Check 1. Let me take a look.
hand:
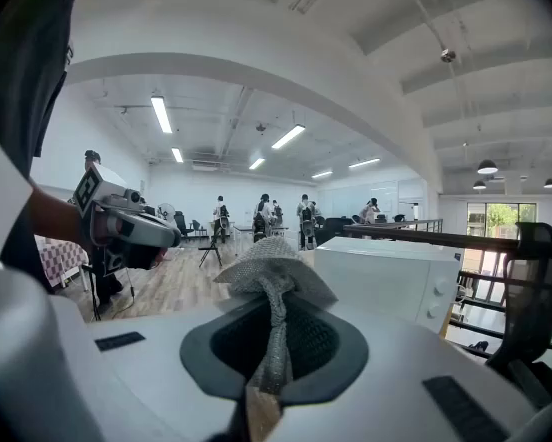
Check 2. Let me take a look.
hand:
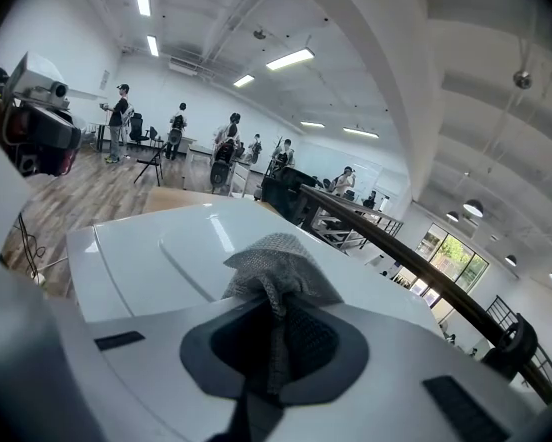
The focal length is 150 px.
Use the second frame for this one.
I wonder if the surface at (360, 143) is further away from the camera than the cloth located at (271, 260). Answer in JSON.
{"result": true}
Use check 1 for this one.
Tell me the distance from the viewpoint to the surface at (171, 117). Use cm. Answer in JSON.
{"result_cm": 291}
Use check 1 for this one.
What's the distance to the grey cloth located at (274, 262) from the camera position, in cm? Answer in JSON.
{"result_cm": 10}
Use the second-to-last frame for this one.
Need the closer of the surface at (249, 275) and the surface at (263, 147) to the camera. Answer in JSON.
{"result": "surface at (249, 275)"}
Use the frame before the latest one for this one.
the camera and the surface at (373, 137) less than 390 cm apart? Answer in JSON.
{"result": true}
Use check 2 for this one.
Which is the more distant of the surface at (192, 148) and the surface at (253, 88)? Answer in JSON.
{"result": "surface at (253, 88)"}
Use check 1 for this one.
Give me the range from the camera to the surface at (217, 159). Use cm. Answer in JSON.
{"result_cm": 559}
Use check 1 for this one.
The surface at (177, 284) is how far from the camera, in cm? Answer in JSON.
{"result_cm": 210}
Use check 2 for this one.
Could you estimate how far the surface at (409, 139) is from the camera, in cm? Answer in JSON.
{"result_cm": 152}
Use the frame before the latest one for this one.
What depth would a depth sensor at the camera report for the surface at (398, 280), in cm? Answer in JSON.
{"result_cm": 36}
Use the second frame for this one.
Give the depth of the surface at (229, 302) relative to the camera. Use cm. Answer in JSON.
{"result_cm": 8}
